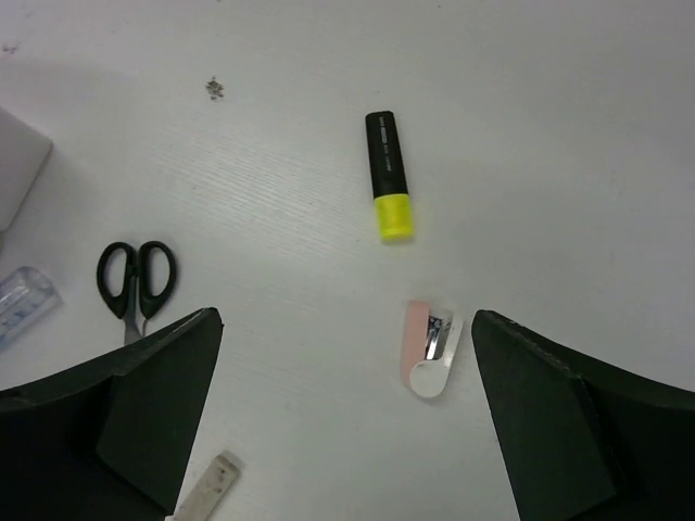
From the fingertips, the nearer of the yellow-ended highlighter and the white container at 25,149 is the yellow-ended highlighter.
